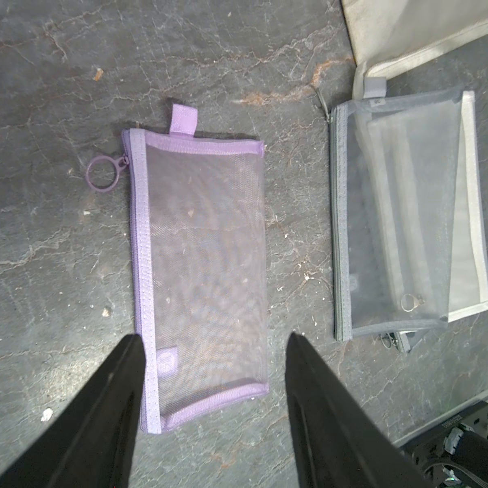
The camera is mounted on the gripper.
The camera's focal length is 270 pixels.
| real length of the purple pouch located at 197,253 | 23.7 cm. |
